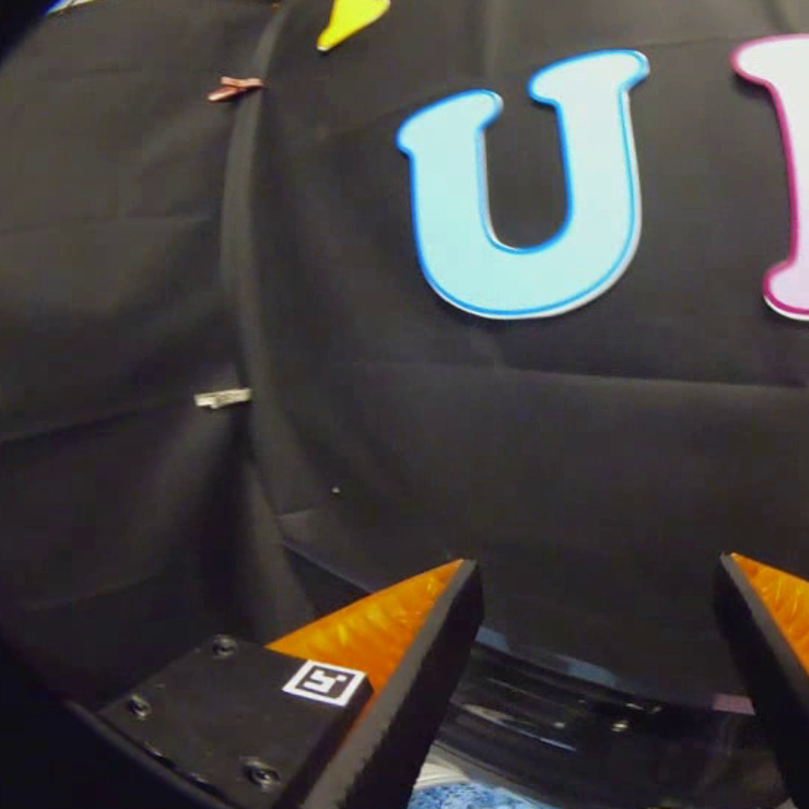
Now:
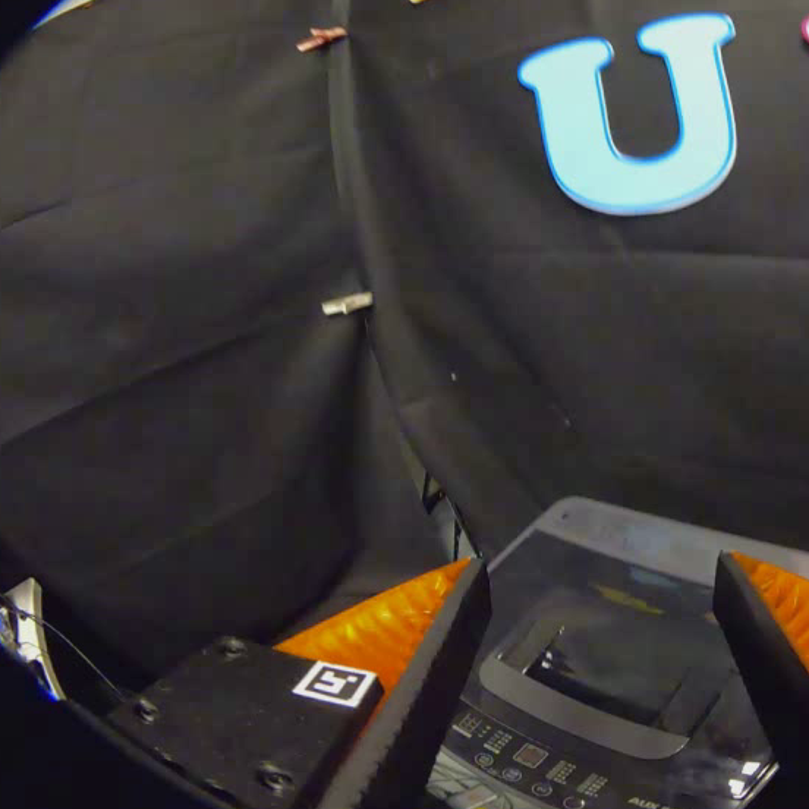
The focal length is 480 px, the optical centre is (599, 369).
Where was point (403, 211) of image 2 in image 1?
[281, 296]
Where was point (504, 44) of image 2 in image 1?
[392, 100]
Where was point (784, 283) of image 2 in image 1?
[698, 410]
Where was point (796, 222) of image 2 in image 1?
[718, 329]
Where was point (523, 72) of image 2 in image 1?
[403, 134]
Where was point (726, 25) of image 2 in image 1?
[637, 63]
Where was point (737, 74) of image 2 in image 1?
[647, 125]
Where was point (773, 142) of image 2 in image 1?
[689, 217]
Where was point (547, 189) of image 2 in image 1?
[417, 283]
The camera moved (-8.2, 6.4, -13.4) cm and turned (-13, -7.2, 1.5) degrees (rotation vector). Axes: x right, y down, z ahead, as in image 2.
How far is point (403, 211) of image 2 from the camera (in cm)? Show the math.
Match in image 1: (281, 296)
Lens distortion: too large to triangulate
Estimated depth: about 83.1 cm
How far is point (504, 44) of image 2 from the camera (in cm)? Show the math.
Match in image 1: (392, 100)
Lens distortion: too large to triangulate
Estimated depth: about 56.1 cm
